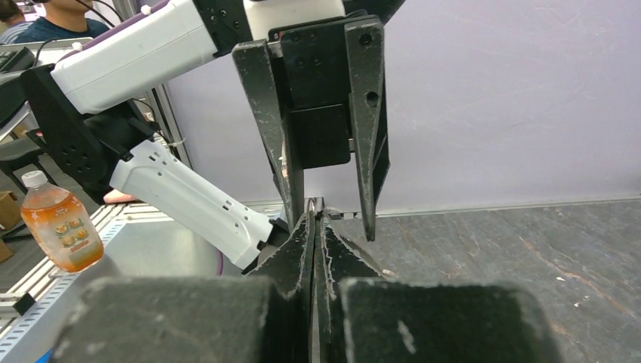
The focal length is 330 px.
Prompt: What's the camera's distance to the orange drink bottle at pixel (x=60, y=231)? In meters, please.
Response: 0.576 m.

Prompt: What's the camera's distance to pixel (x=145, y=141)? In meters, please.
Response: 0.390 m.

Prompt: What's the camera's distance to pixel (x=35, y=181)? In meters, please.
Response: 0.564 m.

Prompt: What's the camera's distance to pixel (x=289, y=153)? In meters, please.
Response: 0.195 m.

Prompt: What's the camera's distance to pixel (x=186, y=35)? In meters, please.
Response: 0.280 m.

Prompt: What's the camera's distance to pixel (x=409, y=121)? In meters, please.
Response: 0.659 m.

